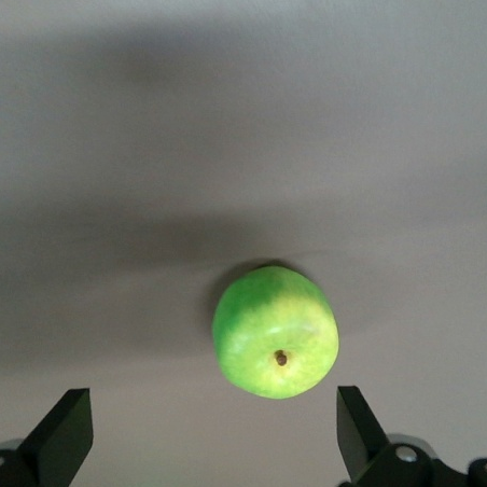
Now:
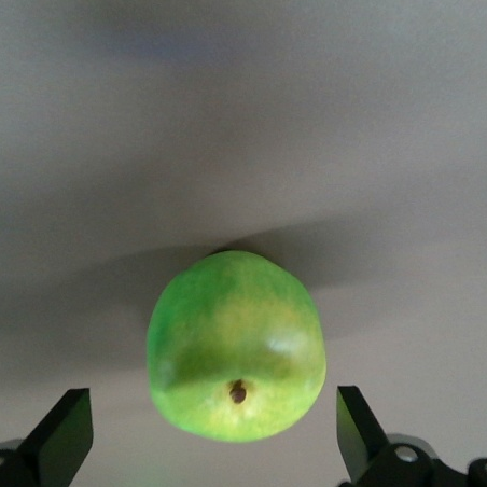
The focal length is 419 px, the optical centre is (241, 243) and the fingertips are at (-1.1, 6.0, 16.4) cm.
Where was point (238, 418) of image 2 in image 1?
[280, 377]
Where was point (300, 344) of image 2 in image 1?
[324, 325]
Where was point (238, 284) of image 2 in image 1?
[284, 285]
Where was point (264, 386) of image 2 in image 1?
[299, 353]
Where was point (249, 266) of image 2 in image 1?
[288, 275]
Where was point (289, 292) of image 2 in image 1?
[315, 292]
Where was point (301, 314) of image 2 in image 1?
[324, 306]
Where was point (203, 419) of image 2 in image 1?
[256, 377]
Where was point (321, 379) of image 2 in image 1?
[335, 354]
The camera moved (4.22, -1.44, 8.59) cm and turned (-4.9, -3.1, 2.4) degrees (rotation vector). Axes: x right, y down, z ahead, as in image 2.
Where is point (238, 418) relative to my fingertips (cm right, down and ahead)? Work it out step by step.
Same point in image 1: (280, 377)
Lens distortion: small
Without the rotation = (280, 377) rotated by (4.9, 3.1, -2.4) degrees = (307, 337)
Disparity in y = 337 − 418 = -81 px
Pixels from centre = 337 − 243 = 94 px
Depth = (focal length × move down − pixels from centre × move ahead) ÷ disparity = (419 × (-1.44) − 94 × 8.59) ÷ (-81) = (-603.36 − 807.46) ÷ (-81) = -1410.82 ÷ (-81) = 17.4 cm
Right of the camera = (x − centre x) × depth ÷ focal length = (238 − 241) × 17.4 ÷ 419 = -0.1 cm
Down from the camera = (y − centre y) × depth ÷ focal length = (418 − 243) × 17.4 ÷ 419 = 7.3 cm
From the fingertips = (right, down, depth) − fingertips = (-0.1, 7.3, 17.4) − (-1.1, 6.0, 16.4) = (1.0, 1.3, 1.0) cm
Would closing now pinch that exact spot? maybe
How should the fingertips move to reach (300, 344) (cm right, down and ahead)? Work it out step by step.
Same point in image 1: (324, 325)
Lens distortion: small
Without the rotation = (324, 325) rotated by (4.9, 3.1, -2.4) degrees = (349, 285)
Disparity in y = 285 − 344 = -59 px
Pixels from centre = 285 − 243 = 42 px
Depth = (focal length × move down − pixels from centre × move ahead) ÷ disparity = (419 × (-1.44) − 42 × 8.59) ÷ (-59) = (-603.36 − 360.78) ÷ (-59) = -964.14 ÷ (-59) = 16.3 cm
Right of the camera = (x − centre x) × depth ÷ focal length = (300 − 241) × 16.3 ÷ 419 = 2.3 cm
Down from the camera = (y − centre y) × depth ÷ focal length = (344 − 243) × 16.3 ÷ 419 = 3.9 cm
From the fingertips = (right, down, depth) − fingertips = (2.3, 3.9, 16.3) − (-1.1, 6.0, 16.4) = (3.4, -2.1, -0.1) cm
Would closing now pinch that exact spot? no
